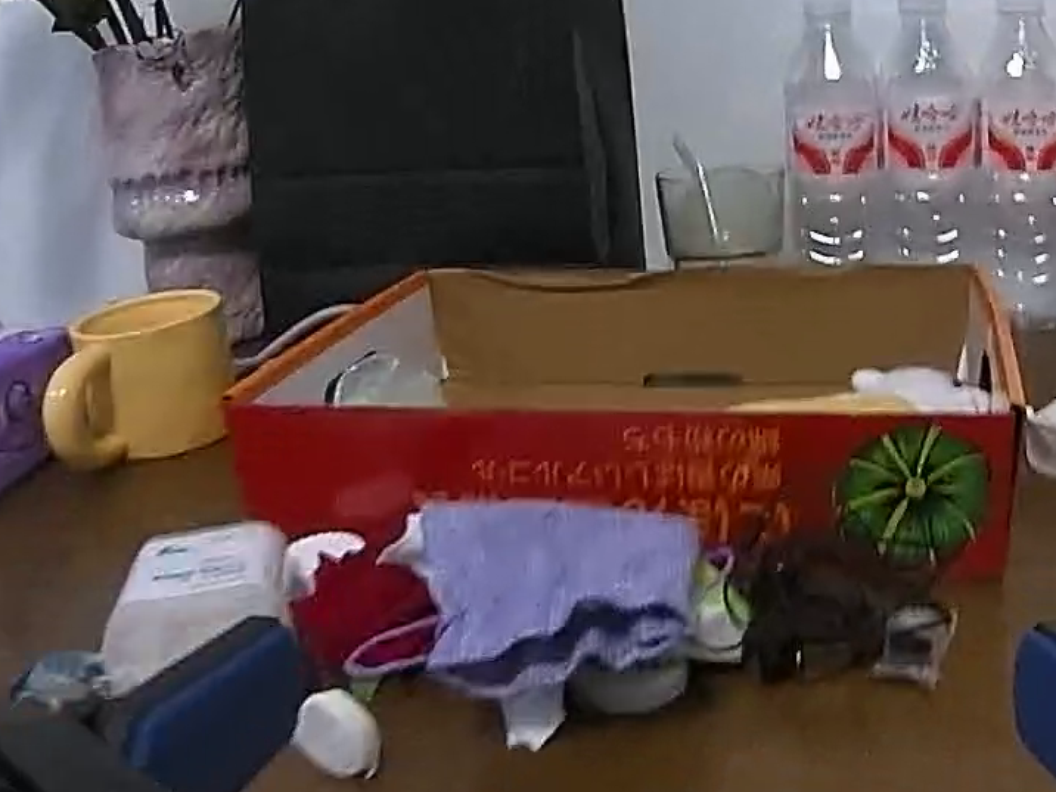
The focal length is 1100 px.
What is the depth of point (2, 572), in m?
0.454
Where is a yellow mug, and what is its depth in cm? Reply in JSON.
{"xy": [145, 376], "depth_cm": 56.7}
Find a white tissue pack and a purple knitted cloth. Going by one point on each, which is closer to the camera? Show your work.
White tissue pack: pixel (196, 590), depth ≈ 34.8 cm
Purple knitted cloth: pixel (550, 598), depth ≈ 31.0 cm
Compare the depths: 31.0 < 34.8
Answer: purple knitted cloth
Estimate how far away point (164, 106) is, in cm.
71.7
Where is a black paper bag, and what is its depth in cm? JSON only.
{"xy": [432, 74], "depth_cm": 67.5}
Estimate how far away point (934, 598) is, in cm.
39.0
